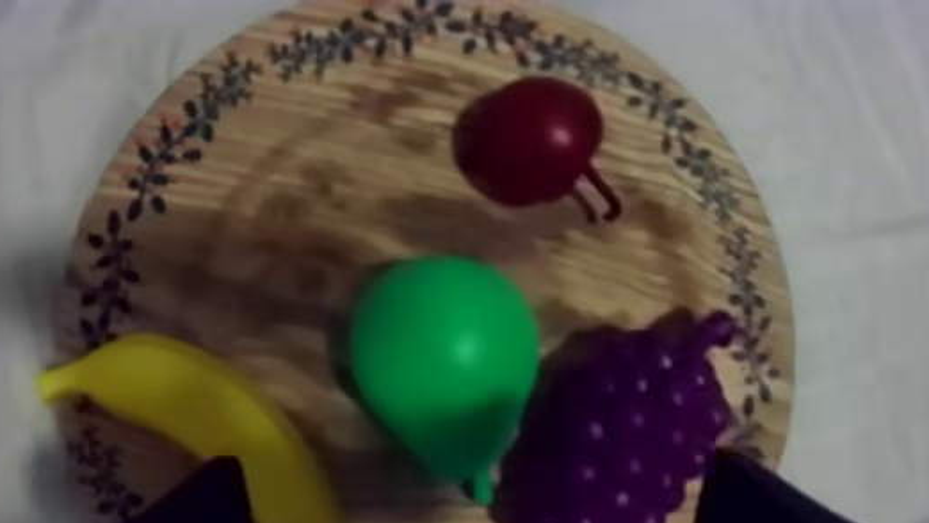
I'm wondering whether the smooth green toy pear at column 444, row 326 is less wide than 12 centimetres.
yes
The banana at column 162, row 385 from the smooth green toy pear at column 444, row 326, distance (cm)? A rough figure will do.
10 centimetres
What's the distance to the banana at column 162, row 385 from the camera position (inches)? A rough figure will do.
9 inches
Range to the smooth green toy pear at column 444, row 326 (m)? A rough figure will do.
0.23 metres
